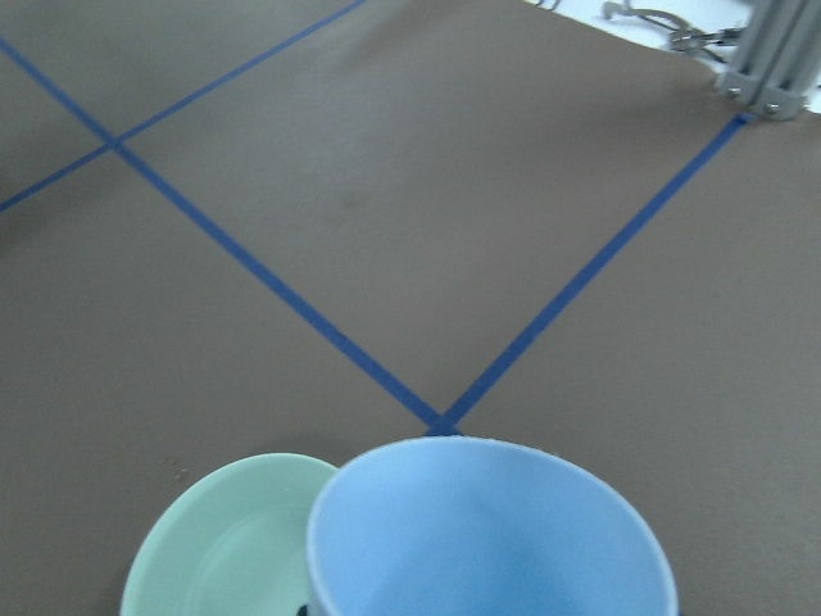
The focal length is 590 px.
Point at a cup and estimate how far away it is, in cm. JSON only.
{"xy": [449, 525], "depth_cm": 18.4}
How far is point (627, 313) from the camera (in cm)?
39.7
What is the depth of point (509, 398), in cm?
36.3
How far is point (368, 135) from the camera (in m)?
0.538
